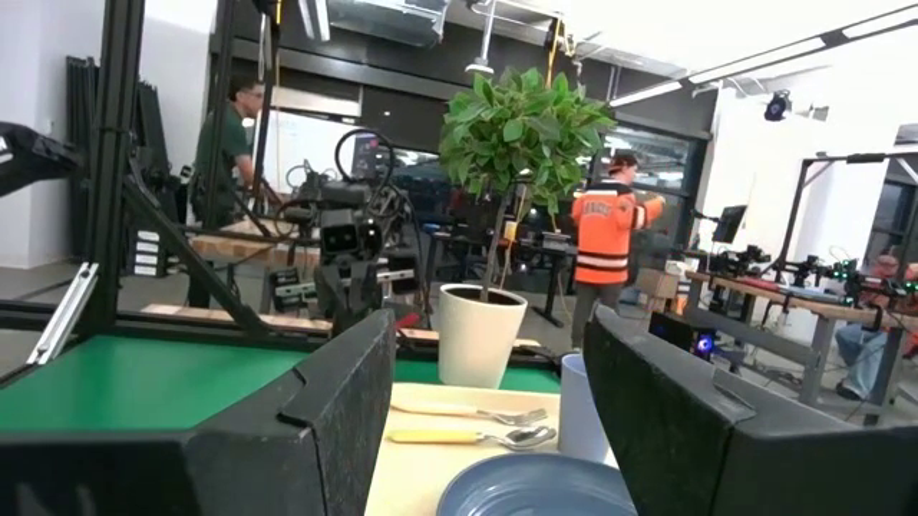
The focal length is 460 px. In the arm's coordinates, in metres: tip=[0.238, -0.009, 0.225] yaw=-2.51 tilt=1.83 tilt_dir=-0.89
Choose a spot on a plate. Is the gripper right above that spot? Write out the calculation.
Plate: pixel (518, 485)
Going straight down, the gripper lands: below the image
Offset right in the image ≈ 0.076 m
Offset up in the image ≈ 0.284 m
Image right, in the arm's axes = (cos(yaw), sin(yaw)) = (cos(-2.51), sin(-2.51)) = (-0.807, -0.590)
Image up, in the arm's axes = (-sin(yaw), cos(yaw)) = (0.590, -0.807)
Move = offset right · image right + offset up · image up = 0.076 · (-0.807, -0.590) + 0.284 · (0.590, -0.807) = (0.106, -0.274) m
New position = tip + move = (0.238, -0.009) + (0.106, -0.274) = (0.344, -0.283) m
Distance to move = √(0.106² + (-0.274)²) = 0.294 m
Lined up (within 0.02 m)? 0.294 ≥ 0.02, so no
